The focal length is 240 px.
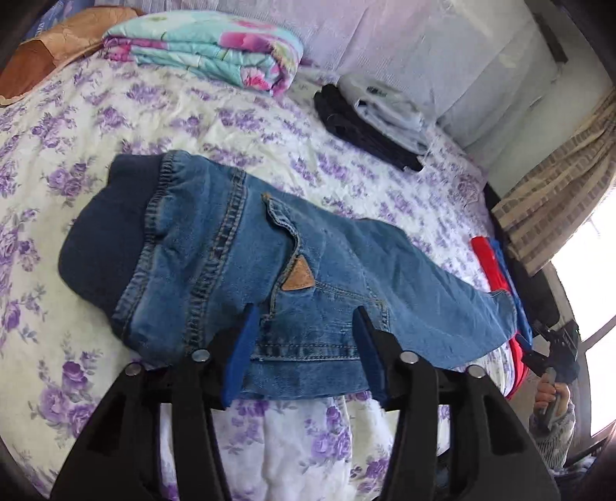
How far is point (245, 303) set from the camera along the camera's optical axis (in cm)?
11.3

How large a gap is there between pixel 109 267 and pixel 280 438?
0.125m

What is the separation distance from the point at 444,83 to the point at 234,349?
103.7 cm

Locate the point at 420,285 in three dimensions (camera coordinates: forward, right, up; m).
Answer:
(0.262, 0.141, -0.039)

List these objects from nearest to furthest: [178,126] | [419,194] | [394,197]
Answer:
1. [178,126]
2. [394,197]
3. [419,194]

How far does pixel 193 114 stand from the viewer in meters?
0.239

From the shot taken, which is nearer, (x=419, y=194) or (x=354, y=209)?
(x=354, y=209)

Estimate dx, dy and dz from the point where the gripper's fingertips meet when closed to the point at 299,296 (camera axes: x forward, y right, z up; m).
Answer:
(0.003, -0.003, 0.011)

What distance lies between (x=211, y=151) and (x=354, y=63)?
75.1 centimetres

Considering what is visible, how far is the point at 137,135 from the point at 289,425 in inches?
11.17

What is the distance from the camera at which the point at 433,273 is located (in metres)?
0.275

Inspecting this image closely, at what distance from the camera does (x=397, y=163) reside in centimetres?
53.4

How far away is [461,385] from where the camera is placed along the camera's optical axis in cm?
6.1

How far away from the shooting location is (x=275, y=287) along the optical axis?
127 millimetres

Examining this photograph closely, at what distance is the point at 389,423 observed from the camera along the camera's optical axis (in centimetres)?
15.3

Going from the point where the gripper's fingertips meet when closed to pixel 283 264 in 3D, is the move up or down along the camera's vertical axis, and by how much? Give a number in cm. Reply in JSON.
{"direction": "up", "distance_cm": 2.8}

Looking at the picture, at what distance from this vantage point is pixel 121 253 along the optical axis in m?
0.088

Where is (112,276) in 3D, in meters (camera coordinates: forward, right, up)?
(0.079, -0.085, -0.010)

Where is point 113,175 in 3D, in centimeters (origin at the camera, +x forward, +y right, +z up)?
(10.6, -12.0, 4.9)

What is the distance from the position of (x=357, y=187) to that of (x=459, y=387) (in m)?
0.337

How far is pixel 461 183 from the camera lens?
2.764 feet

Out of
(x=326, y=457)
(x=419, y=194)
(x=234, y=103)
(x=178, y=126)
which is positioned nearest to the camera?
(x=326, y=457)

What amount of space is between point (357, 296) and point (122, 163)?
188 millimetres

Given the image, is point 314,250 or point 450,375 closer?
point 450,375

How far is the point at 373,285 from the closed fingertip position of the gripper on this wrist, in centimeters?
8.9

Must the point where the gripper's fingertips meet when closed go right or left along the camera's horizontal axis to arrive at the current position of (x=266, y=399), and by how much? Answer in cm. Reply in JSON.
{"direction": "left", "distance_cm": 2.1}
